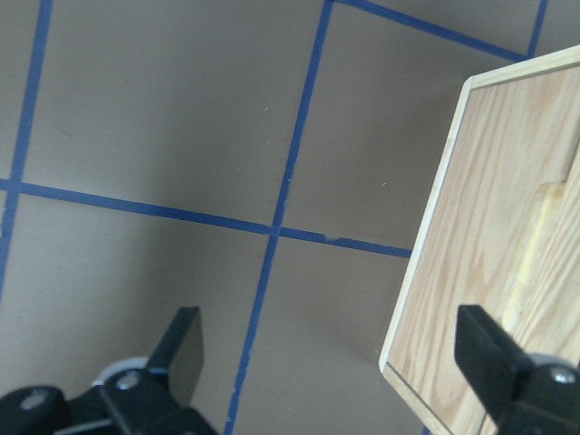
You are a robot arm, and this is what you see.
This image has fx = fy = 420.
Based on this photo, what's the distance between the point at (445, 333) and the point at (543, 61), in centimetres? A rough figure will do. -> ~25 centimetres
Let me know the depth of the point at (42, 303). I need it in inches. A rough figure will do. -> ~16 inches
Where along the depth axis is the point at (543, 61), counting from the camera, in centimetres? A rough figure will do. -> ~35 centimetres
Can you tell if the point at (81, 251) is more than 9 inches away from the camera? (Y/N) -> Y
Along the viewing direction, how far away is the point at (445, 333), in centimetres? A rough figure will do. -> ~39 centimetres
